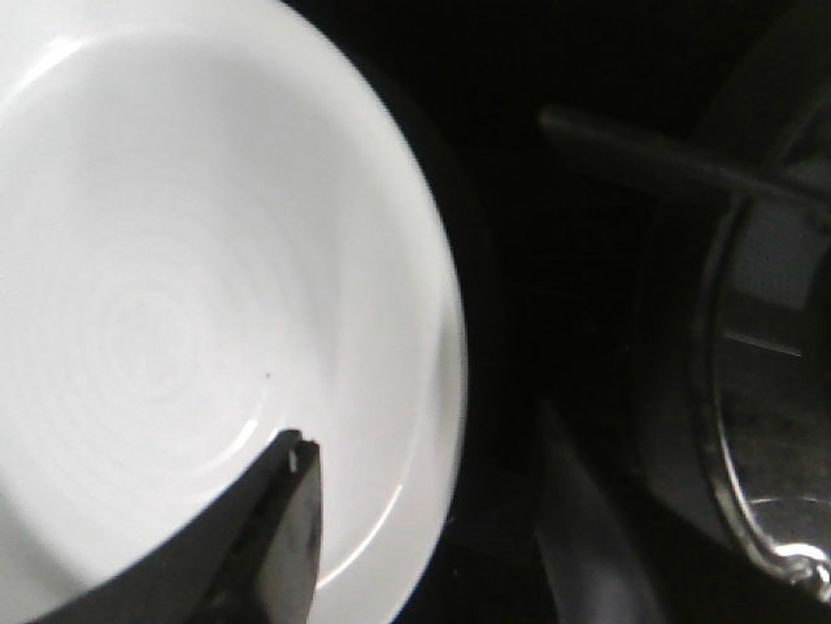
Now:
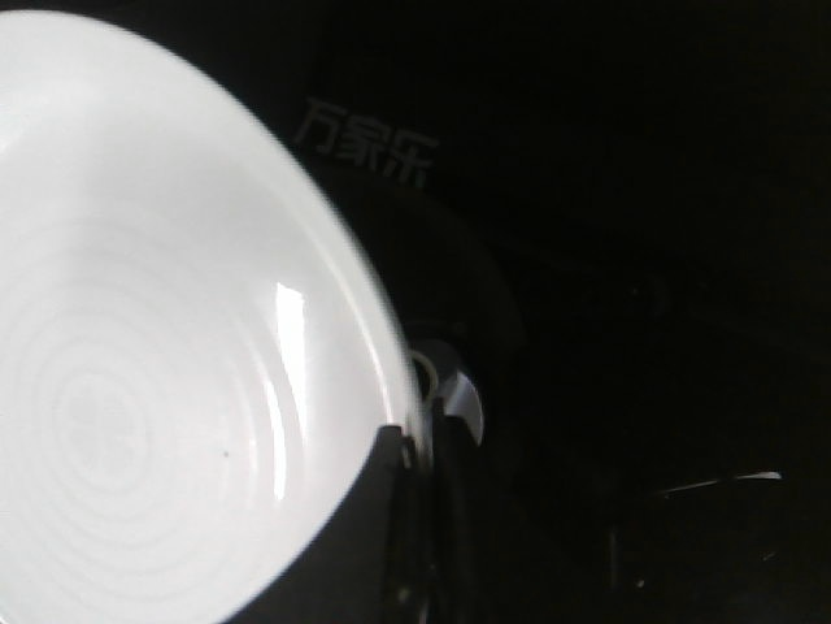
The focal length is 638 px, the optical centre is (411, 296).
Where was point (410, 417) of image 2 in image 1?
moved
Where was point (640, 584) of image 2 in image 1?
out of view
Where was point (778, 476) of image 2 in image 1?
out of view
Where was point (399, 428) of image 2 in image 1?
on the gripper
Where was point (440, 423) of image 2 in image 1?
on the gripper
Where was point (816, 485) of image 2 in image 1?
out of view
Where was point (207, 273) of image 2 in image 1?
out of view
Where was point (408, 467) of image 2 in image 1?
on the gripper
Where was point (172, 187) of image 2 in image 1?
out of view
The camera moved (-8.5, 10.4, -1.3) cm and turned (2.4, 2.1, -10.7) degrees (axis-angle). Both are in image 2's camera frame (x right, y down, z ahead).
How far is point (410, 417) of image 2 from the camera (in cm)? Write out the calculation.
Same point in image 1: it moved, so can't triangulate
Depth ≈ 11.5 cm
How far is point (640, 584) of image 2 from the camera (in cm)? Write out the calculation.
Same point in image 1: out of view, so can't triangulate
Depth ≈ 17.4 cm
